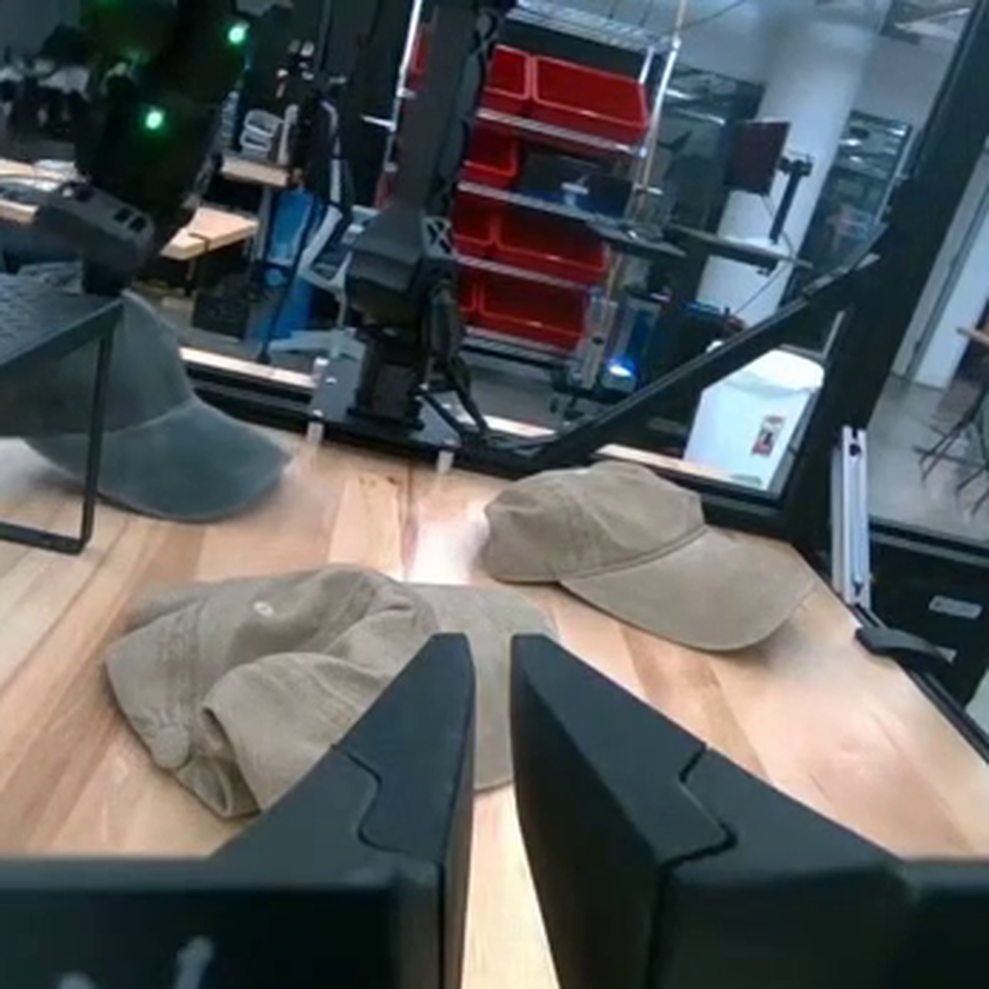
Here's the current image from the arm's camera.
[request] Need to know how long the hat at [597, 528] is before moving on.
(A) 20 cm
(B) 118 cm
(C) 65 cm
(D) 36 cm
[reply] A
